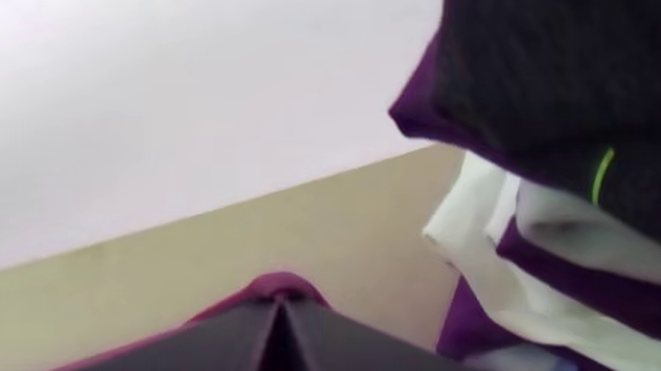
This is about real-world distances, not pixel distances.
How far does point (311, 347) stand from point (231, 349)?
0.01 m

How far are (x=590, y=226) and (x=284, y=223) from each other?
0.787 feet

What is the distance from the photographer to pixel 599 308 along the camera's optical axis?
0.10 metres

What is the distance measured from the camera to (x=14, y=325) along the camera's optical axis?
14.68 inches

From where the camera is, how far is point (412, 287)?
260mm

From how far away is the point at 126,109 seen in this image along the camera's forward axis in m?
0.34

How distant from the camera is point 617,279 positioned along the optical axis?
95mm

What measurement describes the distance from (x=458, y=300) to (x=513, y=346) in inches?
1.21

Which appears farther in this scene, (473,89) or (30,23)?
(30,23)

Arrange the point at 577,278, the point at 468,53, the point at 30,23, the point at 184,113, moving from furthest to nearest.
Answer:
the point at 184,113
the point at 30,23
the point at 577,278
the point at 468,53

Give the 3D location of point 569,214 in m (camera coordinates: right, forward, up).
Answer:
(0.044, 0.088, -0.006)

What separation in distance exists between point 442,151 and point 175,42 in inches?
6.92

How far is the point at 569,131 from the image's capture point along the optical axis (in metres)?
0.07

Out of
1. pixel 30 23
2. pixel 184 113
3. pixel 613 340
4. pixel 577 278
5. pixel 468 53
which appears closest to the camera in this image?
pixel 468 53

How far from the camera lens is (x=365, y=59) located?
31.6 cm

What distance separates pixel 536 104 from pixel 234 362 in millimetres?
54

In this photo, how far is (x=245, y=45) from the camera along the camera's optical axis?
0.31 meters

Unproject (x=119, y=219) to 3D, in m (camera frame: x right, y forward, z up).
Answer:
(-0.168, 0.392, -0.028)

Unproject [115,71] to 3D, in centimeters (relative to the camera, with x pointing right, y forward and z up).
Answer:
(-14.2, 31.8, 7.6)

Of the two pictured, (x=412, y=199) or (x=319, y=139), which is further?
(x=319, y=139)

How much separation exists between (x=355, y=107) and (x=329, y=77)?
0.03 metres

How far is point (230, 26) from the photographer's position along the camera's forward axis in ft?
0.98

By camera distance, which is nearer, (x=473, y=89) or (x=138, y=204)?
(x=473, y=89)
